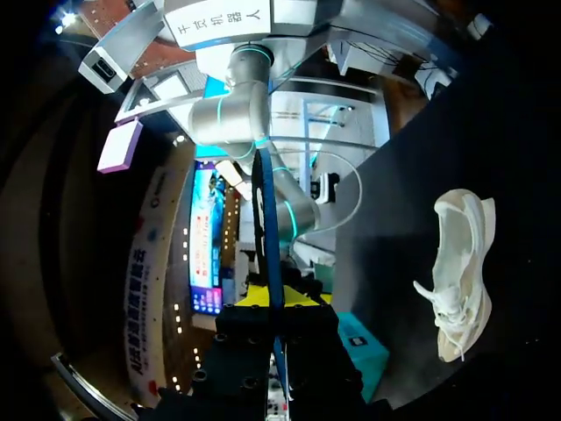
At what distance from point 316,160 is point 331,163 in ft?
3.907

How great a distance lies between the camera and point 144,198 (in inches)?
181.15

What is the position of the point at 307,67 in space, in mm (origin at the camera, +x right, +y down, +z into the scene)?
(286, -1498, 1442)

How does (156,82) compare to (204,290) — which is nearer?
(156,82)

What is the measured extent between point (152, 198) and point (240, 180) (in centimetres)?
305.8

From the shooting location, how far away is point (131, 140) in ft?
5.114

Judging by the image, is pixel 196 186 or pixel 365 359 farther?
pixel 196 186

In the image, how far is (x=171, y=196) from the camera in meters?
4.860

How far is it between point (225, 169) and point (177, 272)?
3.857 metres

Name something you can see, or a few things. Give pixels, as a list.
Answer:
- insole (267, 220)
- shoe (460, 273)

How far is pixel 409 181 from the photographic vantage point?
393mm

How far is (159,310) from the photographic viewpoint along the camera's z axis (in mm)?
4014

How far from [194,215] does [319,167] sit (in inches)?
179.34

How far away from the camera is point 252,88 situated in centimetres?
33.9

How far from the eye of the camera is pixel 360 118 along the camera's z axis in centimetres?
205.9

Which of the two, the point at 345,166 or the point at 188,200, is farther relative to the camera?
the point at 188,200

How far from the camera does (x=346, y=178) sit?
0.877 m

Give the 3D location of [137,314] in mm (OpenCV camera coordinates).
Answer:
(-4264, 2989, 3732)
